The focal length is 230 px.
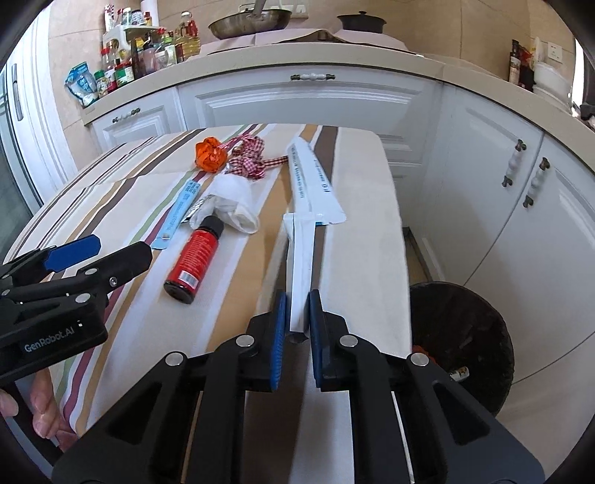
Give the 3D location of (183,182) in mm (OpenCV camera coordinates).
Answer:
(-146, -73, 260)

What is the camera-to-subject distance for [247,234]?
189 millimetres

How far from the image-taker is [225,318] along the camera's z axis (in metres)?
0.14

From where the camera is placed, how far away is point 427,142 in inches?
25.34

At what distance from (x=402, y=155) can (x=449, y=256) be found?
1.220ft

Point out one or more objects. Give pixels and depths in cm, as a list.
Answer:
- orange wrapper (210,155): 25.4 cm
- long white wrapper (309,194): 20.5 cm
- striped tablecloth (364,231): 18.5 cm
- crumpled tissue (234,203): 17.7 cm
- red bottle (193,257): 14.5 cm
- dark bin (461,339): 33.0 cm

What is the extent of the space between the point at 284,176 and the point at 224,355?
0.22 m

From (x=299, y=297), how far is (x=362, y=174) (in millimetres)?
185

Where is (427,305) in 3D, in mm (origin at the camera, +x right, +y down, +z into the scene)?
(230, 116, 352)

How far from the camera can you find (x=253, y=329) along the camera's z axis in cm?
9.0

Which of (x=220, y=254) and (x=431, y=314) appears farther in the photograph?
(x=431, y=314)

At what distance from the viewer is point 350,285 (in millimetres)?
149

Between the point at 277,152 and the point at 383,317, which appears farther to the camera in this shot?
the point at 277,152

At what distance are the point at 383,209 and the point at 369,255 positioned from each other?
0.211ft

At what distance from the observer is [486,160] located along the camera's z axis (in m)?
0.41

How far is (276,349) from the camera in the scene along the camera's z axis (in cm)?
7.7

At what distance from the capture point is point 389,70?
1.575ft
